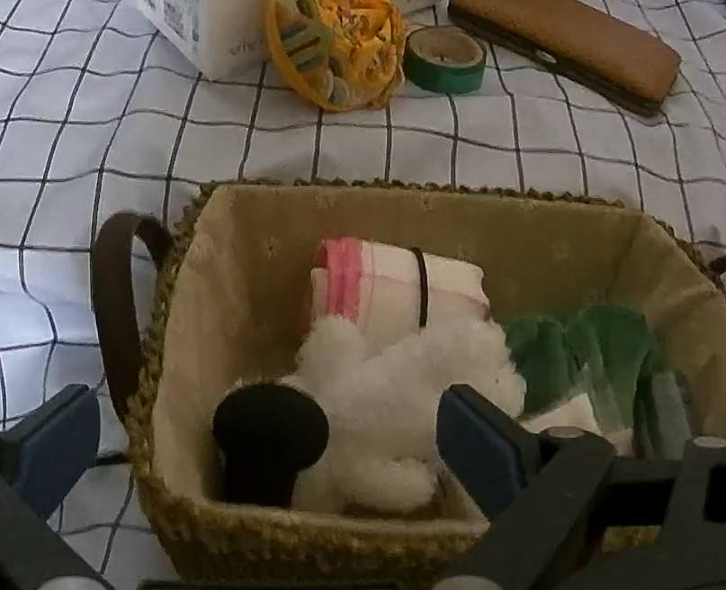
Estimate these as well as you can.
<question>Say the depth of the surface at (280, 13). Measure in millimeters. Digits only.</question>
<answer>298</answer>
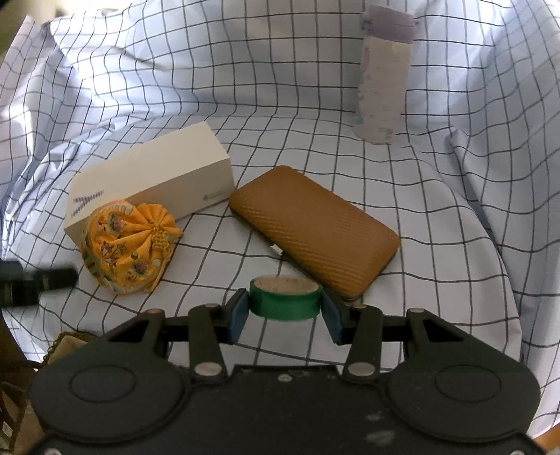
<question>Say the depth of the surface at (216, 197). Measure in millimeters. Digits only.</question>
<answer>255</answer>
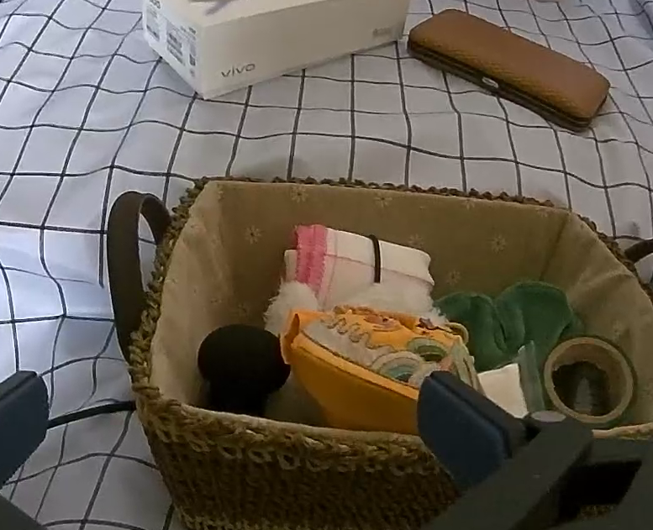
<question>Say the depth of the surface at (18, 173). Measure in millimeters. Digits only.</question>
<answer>342</answer>
